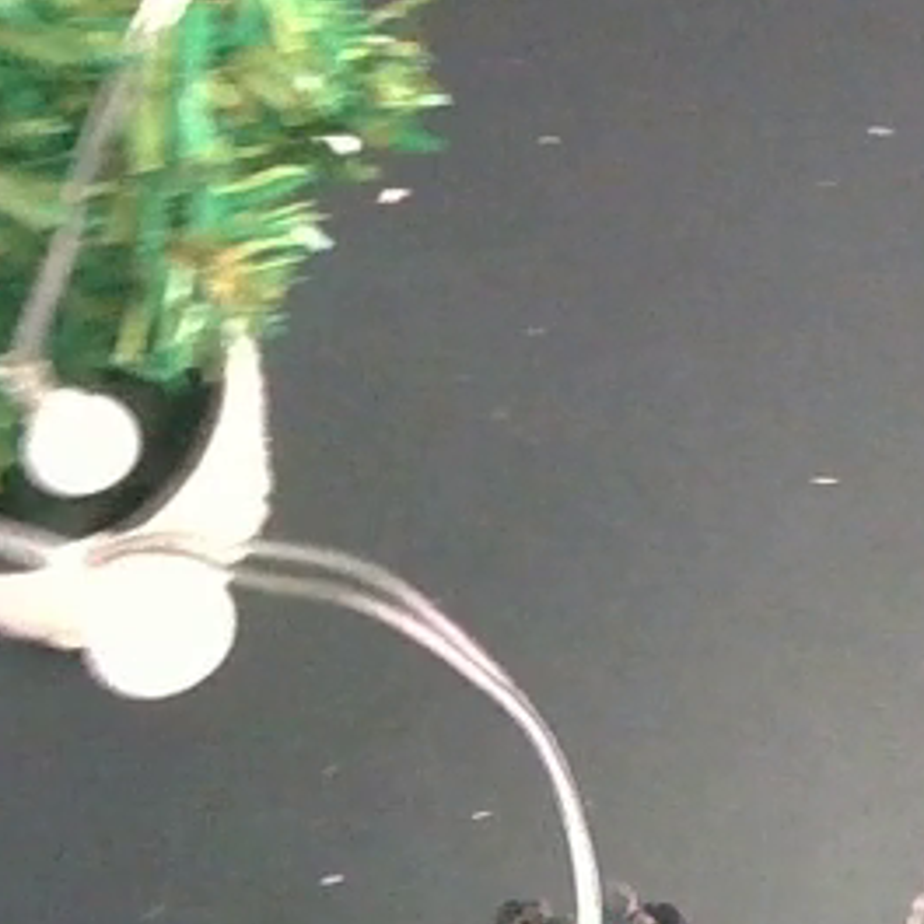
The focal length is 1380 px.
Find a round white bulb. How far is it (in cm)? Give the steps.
Location: (82, 439)
Endpoints: (22, 442), (141, 442)
Size in the image = 141 − 22 = 119 px
Actual size ≈ 1.9 cm
Distance = focal length × actual size ÷ size in the image = 1380 × 1.9 ÷ 119 = 22.0 cm
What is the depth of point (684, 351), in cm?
41.3
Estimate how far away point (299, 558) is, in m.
0.380
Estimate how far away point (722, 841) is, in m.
0.351
